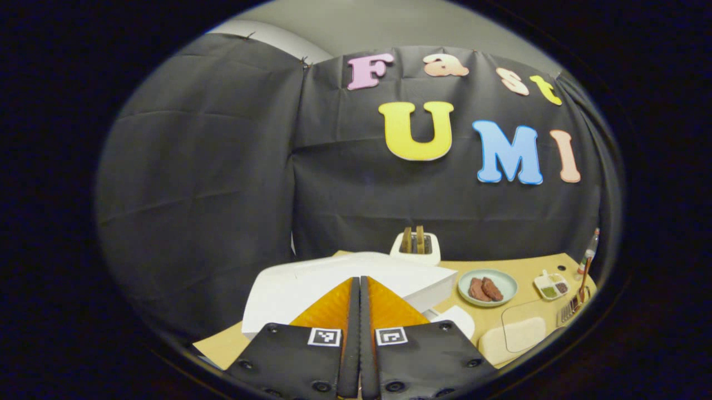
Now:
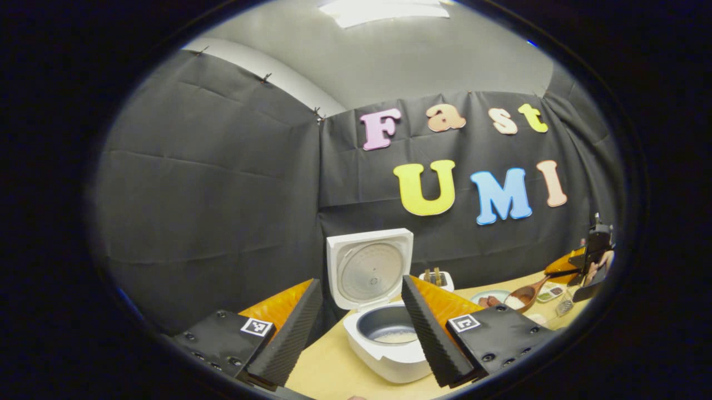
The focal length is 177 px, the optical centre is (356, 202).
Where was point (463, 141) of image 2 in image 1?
[465, 89]
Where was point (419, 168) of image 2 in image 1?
[410, 107]
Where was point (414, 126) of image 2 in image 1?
[408, 69]
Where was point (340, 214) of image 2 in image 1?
[315, 156]
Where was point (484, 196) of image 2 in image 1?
[488, 148]
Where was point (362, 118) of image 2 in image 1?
[351, 61]
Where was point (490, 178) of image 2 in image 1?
[496, 129]
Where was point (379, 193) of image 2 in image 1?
[360, 132]
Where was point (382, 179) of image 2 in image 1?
[365, 117]
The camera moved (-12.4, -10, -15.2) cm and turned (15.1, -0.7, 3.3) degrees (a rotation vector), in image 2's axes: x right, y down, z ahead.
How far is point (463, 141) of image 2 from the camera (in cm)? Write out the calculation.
Match in image 1: (465, 89)
Lens distortion: too large to triangulate
Depth by eye ~ 87.0 cm
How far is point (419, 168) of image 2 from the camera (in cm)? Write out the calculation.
Match in image 1: (410, 107)
Lens distortion: too large to triangulate
Depth by eye ~ 96.4 cm
